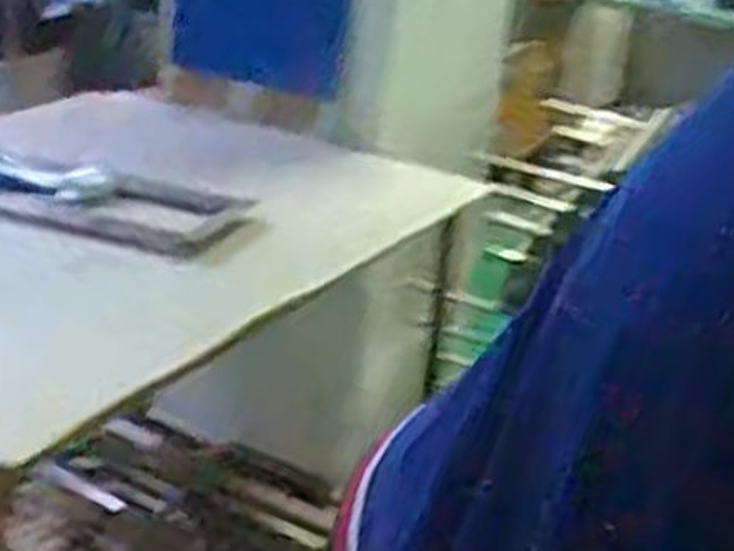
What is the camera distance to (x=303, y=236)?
153.7cm

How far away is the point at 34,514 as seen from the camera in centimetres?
173.7

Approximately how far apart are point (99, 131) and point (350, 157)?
13.74 inches

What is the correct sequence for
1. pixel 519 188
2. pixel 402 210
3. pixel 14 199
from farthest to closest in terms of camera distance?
pixel 519 188
pixel 402 210
pixel 14 199

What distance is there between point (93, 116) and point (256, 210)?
0.350m

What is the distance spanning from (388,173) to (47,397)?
0.549 meters

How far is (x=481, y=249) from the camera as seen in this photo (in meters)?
1.833

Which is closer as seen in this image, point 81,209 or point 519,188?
point 81,209

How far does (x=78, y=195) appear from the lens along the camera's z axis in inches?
54.79

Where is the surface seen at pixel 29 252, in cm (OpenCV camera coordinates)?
(-39.7, -2.7, 139.6)

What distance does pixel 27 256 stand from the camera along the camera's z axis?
1.400 meters

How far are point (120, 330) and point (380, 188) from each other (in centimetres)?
40.1

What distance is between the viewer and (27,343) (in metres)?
1.520

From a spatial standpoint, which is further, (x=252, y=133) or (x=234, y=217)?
(x=252, y=133)

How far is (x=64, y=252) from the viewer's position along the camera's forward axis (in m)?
1.385

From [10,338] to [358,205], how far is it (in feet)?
1.587

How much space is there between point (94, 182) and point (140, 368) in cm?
25.5

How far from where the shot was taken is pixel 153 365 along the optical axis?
5.061 feet

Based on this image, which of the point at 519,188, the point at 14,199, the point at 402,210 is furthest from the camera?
the point at 519,188

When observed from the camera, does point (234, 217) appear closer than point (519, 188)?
Yes

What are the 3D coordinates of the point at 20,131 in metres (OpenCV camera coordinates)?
(-0.482, -0.201, 1.655)

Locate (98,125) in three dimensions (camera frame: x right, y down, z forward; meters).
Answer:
(-0.372, -0.208, 1.648)

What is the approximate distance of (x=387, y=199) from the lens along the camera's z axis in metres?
1.635
